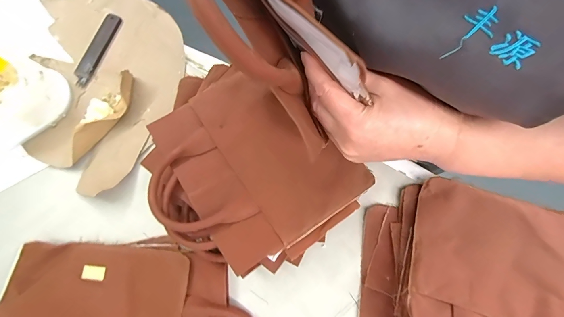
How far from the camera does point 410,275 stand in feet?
1.205

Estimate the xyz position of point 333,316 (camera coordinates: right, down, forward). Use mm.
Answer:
(68, 210, 406)

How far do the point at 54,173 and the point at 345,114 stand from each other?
450 millimetres

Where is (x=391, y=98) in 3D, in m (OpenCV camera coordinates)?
(0.085, -0.047, 0.236)

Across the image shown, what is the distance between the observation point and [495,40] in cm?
15.9

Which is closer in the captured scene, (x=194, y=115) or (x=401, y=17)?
(x=401, y=17)

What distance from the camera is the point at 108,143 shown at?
45.7cm

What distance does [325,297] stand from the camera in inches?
16.06

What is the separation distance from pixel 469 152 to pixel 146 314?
0.403 m

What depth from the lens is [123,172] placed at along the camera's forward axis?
438 millimetres

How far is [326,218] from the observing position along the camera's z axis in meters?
0.374

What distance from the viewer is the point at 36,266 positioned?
40.9cm

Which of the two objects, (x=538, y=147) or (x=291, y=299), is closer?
(x=538, y=147)

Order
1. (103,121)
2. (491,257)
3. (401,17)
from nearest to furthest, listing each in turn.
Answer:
1. (401,17)
2. (491,257)
3. (103,121)

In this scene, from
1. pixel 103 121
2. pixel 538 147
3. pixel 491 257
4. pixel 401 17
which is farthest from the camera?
pixel 103 121

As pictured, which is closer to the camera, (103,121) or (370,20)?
(370,20)

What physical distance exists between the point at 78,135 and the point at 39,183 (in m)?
0.101

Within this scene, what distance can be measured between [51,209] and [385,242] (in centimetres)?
47.6

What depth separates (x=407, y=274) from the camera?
377mm

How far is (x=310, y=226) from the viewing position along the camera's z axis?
0.367 m

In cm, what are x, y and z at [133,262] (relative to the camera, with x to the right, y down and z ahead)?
(-19.9, 13.9, 40.8)

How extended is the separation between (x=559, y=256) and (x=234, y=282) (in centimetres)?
42.0

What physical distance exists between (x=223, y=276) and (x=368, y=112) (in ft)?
0.941
